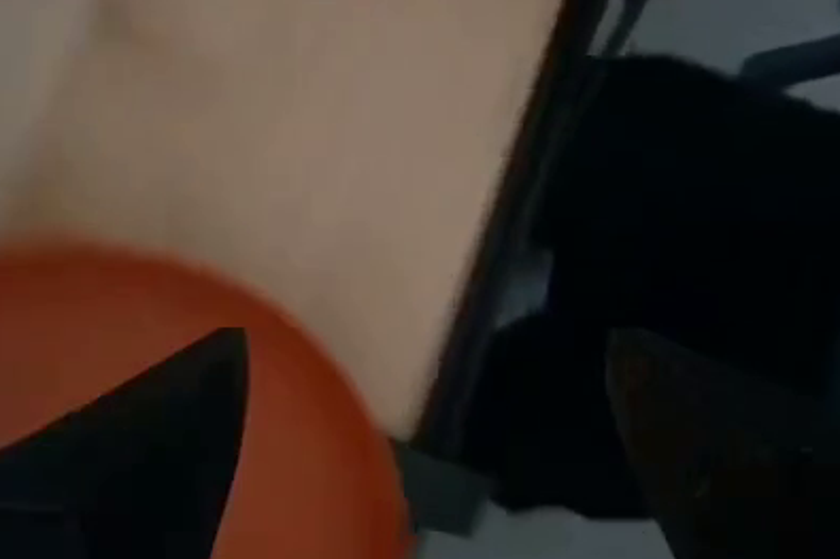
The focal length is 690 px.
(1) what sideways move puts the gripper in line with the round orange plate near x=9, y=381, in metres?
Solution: Left: 0.117 metres.
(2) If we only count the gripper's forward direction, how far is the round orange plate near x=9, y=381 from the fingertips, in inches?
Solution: 3.0 inches.
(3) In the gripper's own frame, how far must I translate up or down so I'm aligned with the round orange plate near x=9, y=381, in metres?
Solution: Down: 0.051 metres.
